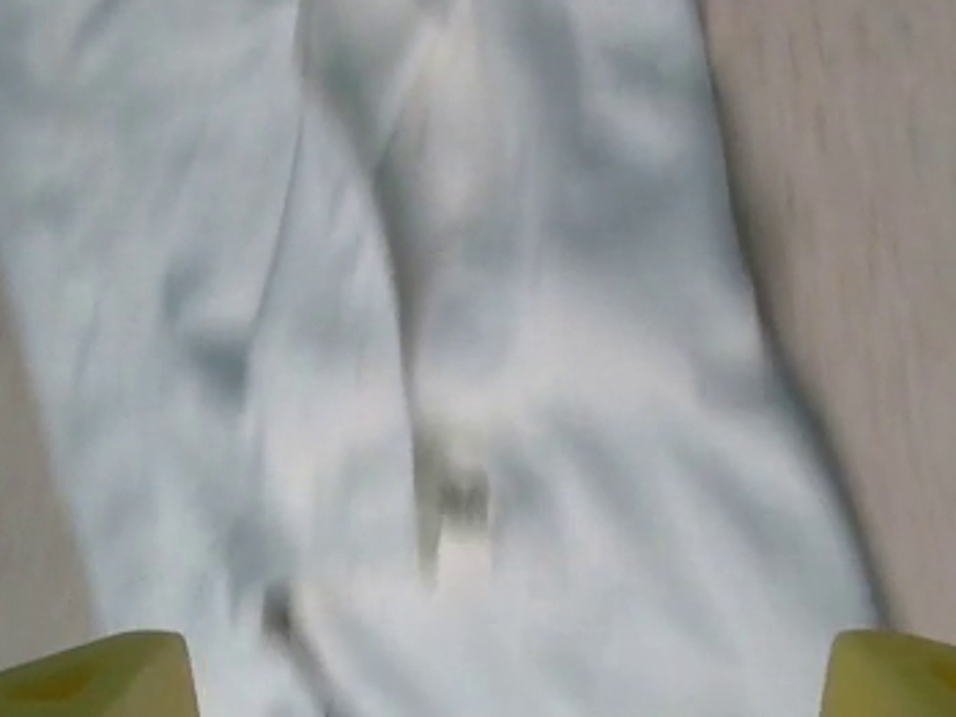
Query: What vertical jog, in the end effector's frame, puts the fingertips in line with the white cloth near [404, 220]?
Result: Down by 44 mm
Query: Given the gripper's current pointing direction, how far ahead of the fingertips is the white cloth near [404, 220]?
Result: Around 208 mm
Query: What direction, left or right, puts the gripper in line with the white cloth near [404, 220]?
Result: Left
